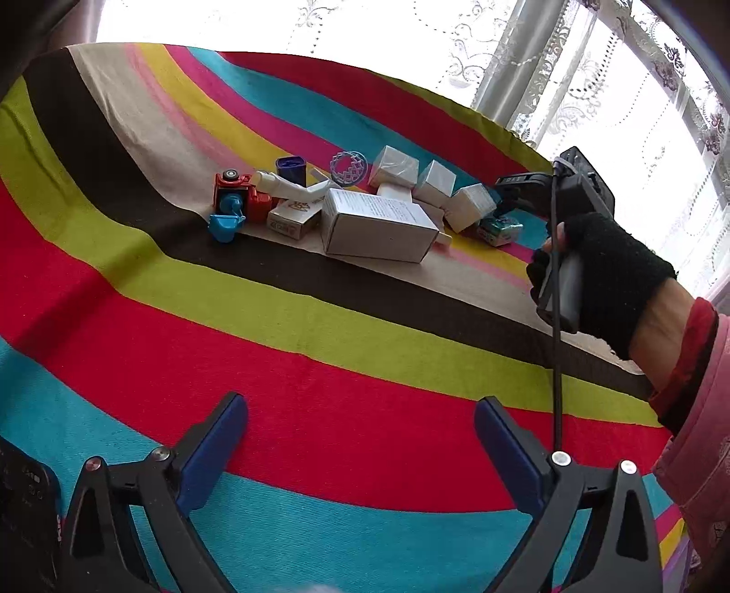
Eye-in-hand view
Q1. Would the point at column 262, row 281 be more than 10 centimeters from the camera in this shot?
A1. Yes

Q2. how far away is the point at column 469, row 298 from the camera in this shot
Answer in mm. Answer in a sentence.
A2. The range from the camera to the point at column 469, row 298 is 221 millimeters.

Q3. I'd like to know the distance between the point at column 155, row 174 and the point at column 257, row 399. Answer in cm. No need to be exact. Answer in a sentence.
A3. As the crow flies, the point at column 155, row 174 to the point at column 257, row 399 is 18 centimeters.

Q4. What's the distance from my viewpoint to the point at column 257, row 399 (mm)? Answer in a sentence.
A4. The estimated depth of the point at column 257, row 399 from the camera is 119 millimeters.

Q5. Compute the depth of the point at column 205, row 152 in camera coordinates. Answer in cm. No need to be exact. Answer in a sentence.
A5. The distance from the camera to the point at column 205, row 152 is 19 centimeters.

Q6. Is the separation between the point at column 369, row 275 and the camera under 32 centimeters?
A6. Yes

